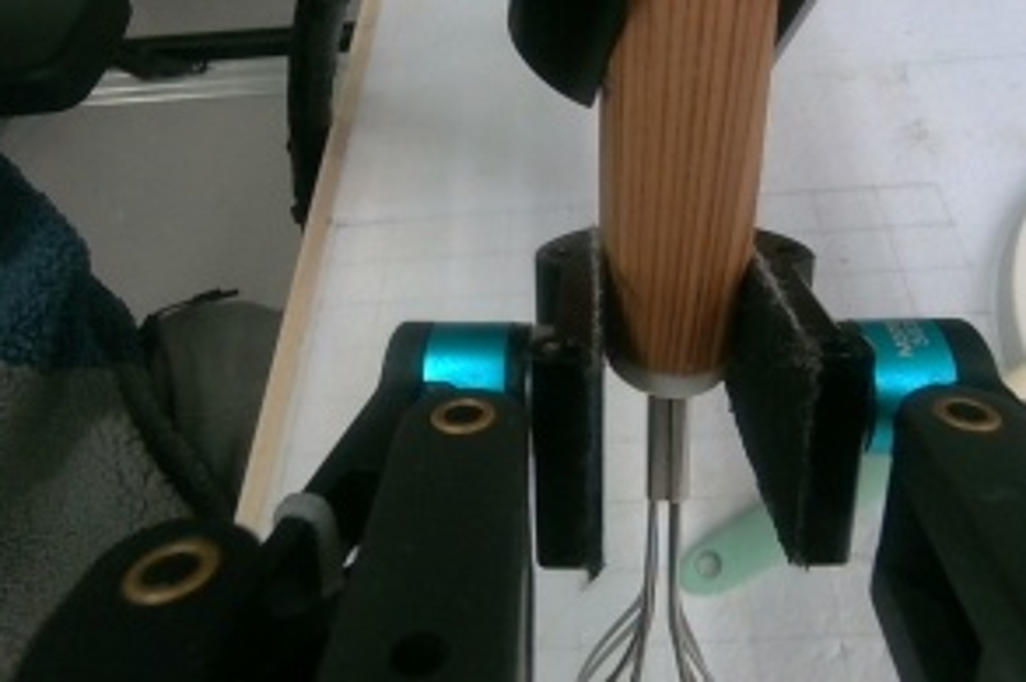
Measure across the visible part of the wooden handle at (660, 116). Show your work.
True size: about 1.8 cm
Opposite edges: (602, 113), (760, 122)
Size in pixels = sqrt((760 - 602)^2 + (122 - 113)^2) = 158 px
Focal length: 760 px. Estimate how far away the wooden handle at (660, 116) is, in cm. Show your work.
Depth = focal length * true size / size in pixels = 760 * 1.8 / 158 = 8.7 cm
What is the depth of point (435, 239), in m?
0.30
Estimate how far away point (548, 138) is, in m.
0.33
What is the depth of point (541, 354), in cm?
7.9
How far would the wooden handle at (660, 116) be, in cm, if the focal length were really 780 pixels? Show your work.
Depth = focal length * true size / size in pixels = 780 * 1.8 / 158 = 8.9 cm
